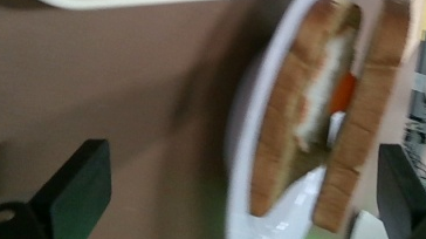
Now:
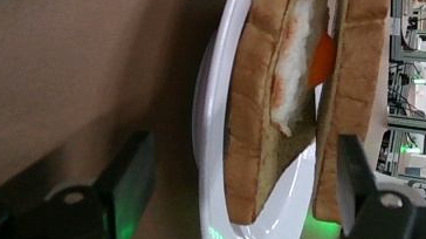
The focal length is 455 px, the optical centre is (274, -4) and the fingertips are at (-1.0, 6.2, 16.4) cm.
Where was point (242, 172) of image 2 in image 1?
[262, 172]
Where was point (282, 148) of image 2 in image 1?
[297, 161]
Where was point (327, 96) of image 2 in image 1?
[340, 123]
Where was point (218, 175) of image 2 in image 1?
[246, 170]
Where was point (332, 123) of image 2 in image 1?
[341, 144]
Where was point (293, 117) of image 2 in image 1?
[310, 136]
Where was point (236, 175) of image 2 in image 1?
[258, 173]
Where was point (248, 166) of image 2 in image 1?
[268, 168]
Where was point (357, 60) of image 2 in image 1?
[370, 96]
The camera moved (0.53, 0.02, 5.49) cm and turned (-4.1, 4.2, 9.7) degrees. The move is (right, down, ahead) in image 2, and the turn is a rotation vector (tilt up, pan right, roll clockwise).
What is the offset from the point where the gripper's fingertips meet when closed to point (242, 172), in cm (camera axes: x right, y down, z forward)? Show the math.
Same point in image 1: (262, 172)
Lens distortion: small
Corrected for the turn = (262, 172) rotated by (4.1, -4.2, -9.7) degrees = (256, 138)
Disparity in y = 138 − 172 = -34 px
Pixels from centre = 138 − (-4) = 142 px
Depth = (focal length × move down − pixels from centre × move ahead) / disparity = (455 × 0.02 − 142 × 5.49) / (-34) = (9.1 − 779.58) / (-34) = -770.48 / (-34) = 22.7 cm
Right of the camera = (x − centre x) × depth / focal length = (242 − 274) × 22.7 / 455 = -1.6 cm
Down from the camera = (y − centre y) × depth / focal length = (172 − (-4)) × 22.7 / 455 = 8.8 cm
Offset = (right, down, depth) − fingertips = (-1.6, 8.8, 22.7) − (-1.0, 6.2, 16.4) = (-0.6, 2.6, 6.3) cm
Between the fingers? no
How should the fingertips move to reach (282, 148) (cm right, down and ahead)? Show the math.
Same point in image 1: (297, 161)
Lens distortion: small
Corrected for the turn = (297, 161) rotated by (4.1, -4.2, -9.7) degrees = (288, 121)
Disparity in y = 121 − 148 = -27 px
Pixels from centre = 121 − (-4) = 125 px
Depth = (focal length × move down − pixels from centre × move ahead) / disparity = (455 × 0.02 − 125 × 5.49) / (-27) = (9.1 − 686.25) / (-27) = -677.15 / (-27) = 25.1 cm
Right of the camera = (x − centre x) × depth / focal length = (282 − 274) × 25.1 / 455 = 0.4 cm
Down from the camera = (y − centre y) × depth / focal length = (148 − (-4)) × 25.1 / 455 = 8.4 cm
Offset = (right, down, depth) − fingertips = (0.4, 8.4, 25.1) − (-1.0, 6.2, 16.4) = (1.4, 2.2, 8.7) cm
Between the fingers? no
